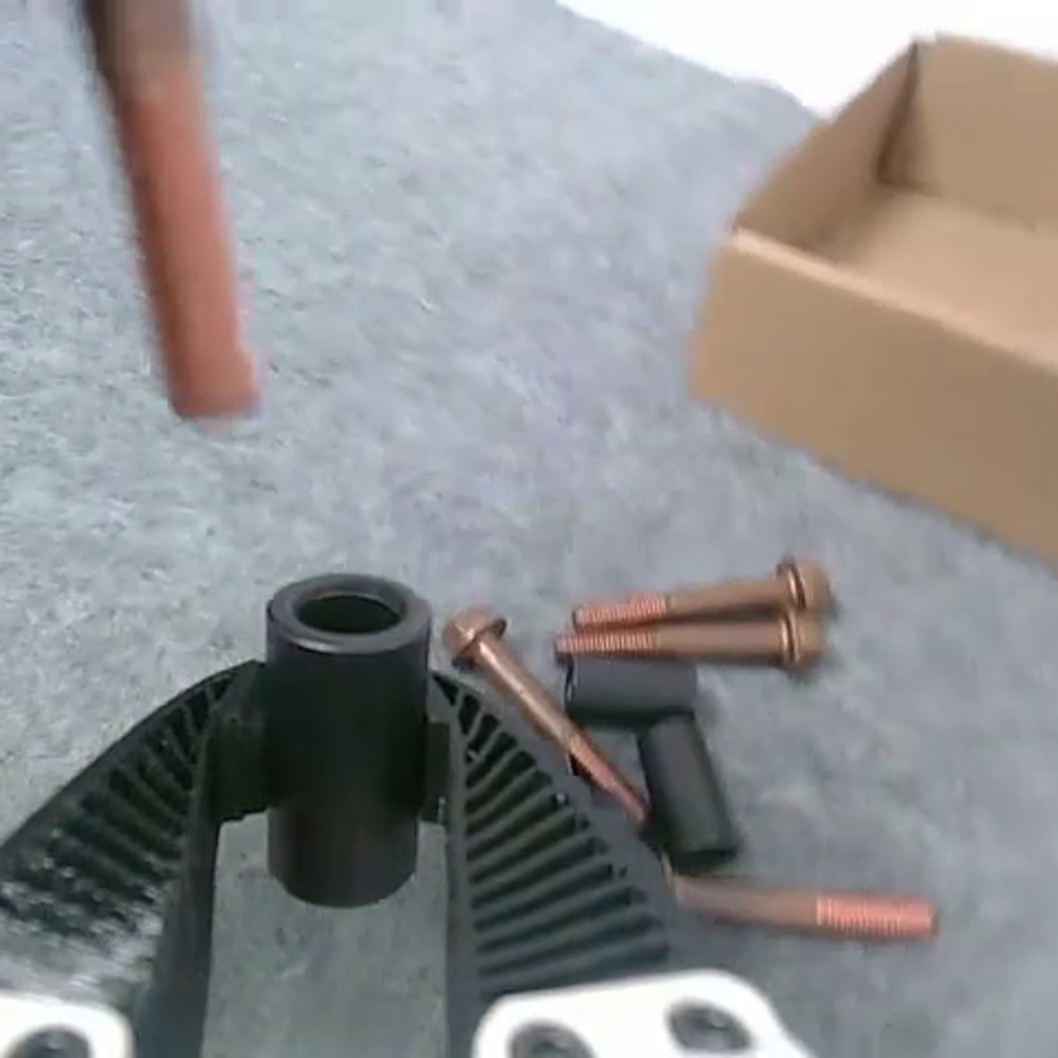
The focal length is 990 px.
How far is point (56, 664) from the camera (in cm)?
29.4
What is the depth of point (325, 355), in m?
0.38
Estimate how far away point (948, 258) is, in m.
0.41
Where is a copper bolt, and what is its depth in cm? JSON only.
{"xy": [787, 640], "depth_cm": 28.1}
